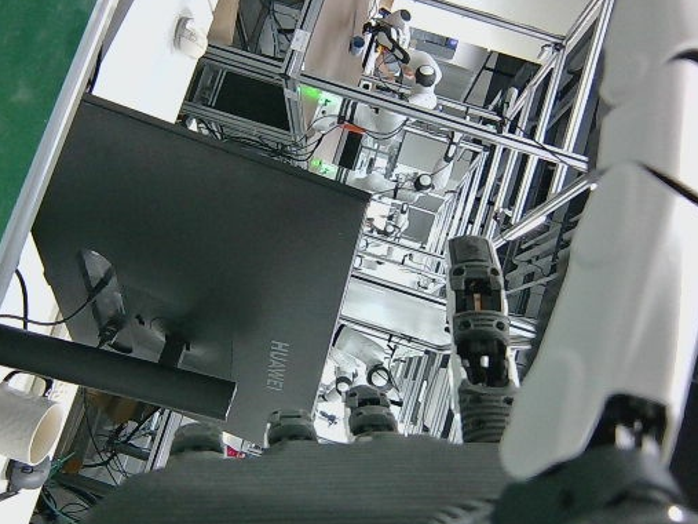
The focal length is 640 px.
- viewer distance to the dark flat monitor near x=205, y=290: 23.8 inches.
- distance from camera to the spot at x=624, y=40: 3.5 inches.
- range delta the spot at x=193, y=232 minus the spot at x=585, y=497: 18.7 inches.
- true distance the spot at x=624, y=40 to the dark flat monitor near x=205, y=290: 21.5 inches.
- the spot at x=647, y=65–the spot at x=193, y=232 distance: 19.4 inches.
